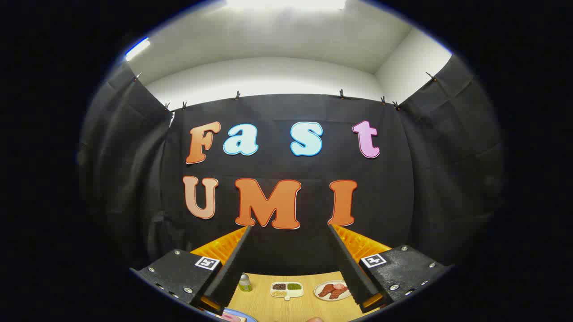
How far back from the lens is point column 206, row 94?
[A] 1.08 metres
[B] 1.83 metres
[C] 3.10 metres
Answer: [A] 1.08 metres
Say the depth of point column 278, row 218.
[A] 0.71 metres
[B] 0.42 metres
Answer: [A] 0.71 metres
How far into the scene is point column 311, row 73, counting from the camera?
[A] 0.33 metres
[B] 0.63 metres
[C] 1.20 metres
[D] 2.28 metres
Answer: [C] 1.20 metres
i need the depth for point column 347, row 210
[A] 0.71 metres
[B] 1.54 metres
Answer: [A] 0.71 metres
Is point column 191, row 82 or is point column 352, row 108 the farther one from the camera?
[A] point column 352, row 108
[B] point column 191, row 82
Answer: [B] point column 191, row 82
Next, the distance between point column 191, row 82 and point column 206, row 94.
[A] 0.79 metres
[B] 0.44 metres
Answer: [B] 0.44 metres
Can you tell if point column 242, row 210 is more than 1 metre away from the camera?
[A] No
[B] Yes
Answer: [A] No
